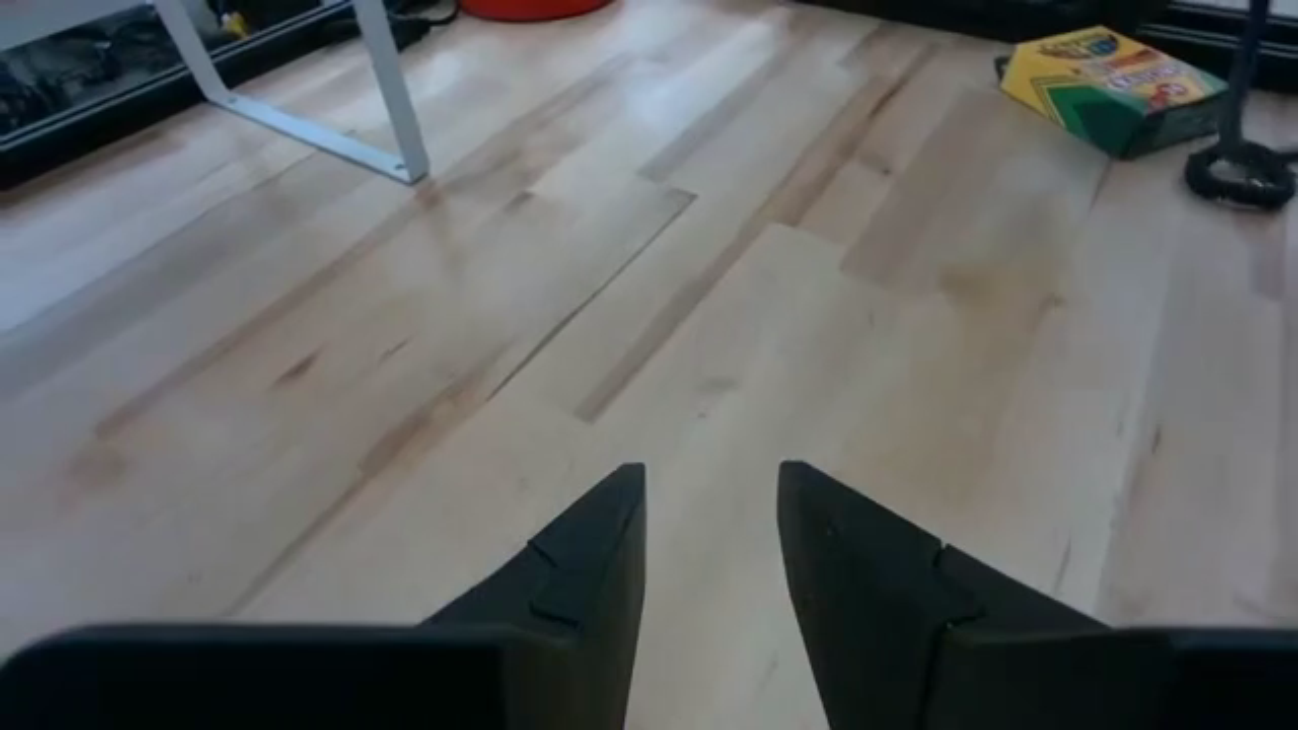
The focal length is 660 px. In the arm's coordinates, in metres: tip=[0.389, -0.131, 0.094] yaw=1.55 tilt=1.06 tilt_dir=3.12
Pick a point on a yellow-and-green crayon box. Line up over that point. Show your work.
Yellow-and-green crayon box: pixel (1132, 100)
Going straight down, the gripper lands at: (695, 682)
Offset right in the picture: about 0.249 m
Offset up in the picture: about 0.286 m
Picture right, in the arm's axes = (cos(yaw), sin(yaw)) = (cos(1.55), sin(1.55)) = (0.021, 1.000)
Picture up, in the arm's axes = (-sin(yaw), cos(yaw)) = (-1.000, 0.021)
Move = offset right * picture right + offset up * picture up = 0.249 * (0.021, 1.000) + 0.286 * (-1.000, 0.021) = (-0.281, 0.255) m
Goal = tip + move = (0.389, -0.131) + (-0.281, 0.255) = (0.108, 0.124) m
Distance to move = sqrt((-0.281)^2 + 0.255^2) = 0.379 m
Lined up to begin with (within 0.02 m)? 0.379 >= 0.02, so no
